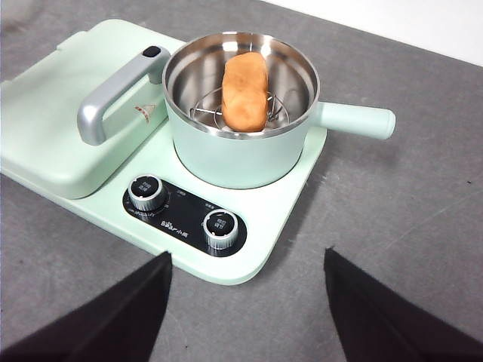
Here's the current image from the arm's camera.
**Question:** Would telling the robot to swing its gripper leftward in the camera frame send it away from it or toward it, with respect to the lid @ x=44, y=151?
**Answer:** toward it

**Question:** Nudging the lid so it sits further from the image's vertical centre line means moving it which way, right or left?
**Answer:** left

